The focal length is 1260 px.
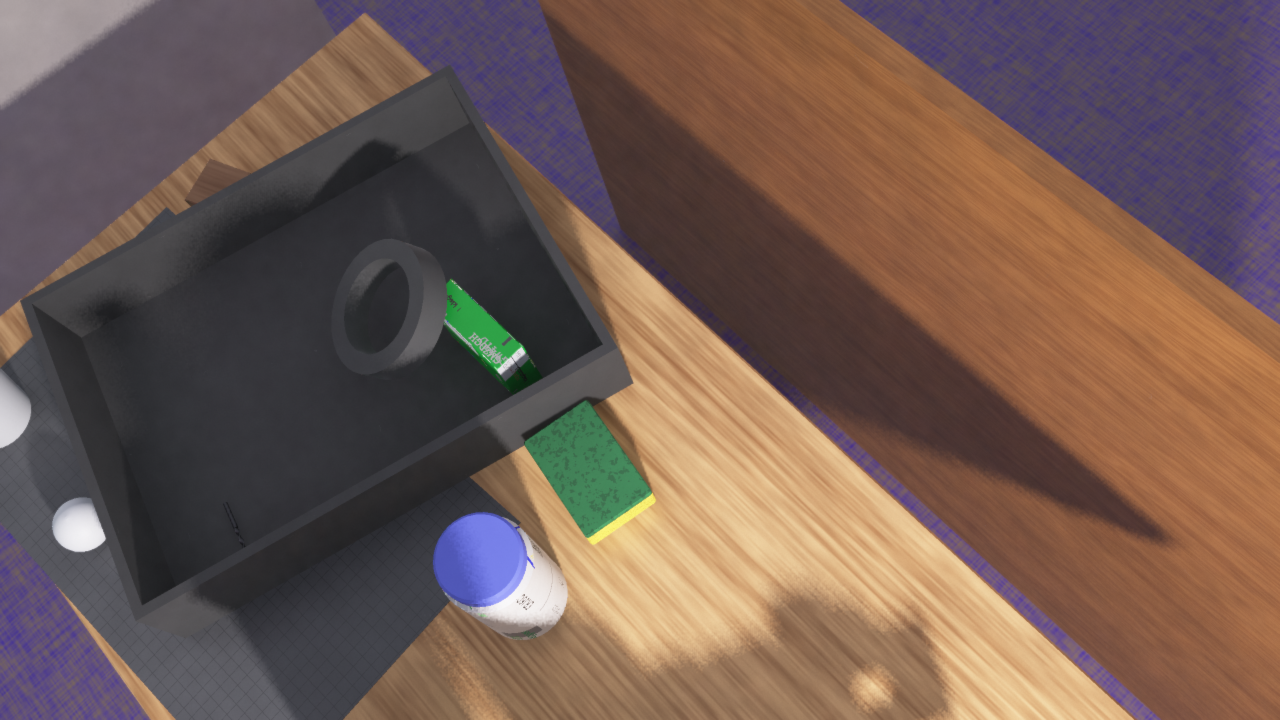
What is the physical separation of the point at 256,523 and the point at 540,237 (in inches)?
12.63

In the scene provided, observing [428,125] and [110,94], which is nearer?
[428,125]

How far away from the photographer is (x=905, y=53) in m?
0.863

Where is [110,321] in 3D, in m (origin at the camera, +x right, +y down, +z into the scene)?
(-0.459, -0.033, 1.090)

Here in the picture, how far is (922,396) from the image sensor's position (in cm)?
131.8

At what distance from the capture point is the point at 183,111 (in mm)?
1397

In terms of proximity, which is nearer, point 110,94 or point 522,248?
point 522,248

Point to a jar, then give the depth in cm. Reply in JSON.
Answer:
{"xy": [500, 576], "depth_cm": 81.6}

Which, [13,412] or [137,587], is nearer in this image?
[137,587]

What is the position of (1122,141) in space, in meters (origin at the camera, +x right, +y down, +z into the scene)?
(0.684, -0.310, 1.783)

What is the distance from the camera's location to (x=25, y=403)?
1.064 m

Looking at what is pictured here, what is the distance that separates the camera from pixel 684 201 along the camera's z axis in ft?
4.875

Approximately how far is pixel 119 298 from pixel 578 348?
1.313ft

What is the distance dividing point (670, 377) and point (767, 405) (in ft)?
0.263

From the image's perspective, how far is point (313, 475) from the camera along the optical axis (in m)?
1.007

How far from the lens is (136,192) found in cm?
142.9

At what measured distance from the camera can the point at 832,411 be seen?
165.9 centimetres

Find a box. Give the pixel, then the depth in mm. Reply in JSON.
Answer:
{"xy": [488, 341], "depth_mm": 948}

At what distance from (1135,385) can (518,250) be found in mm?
495
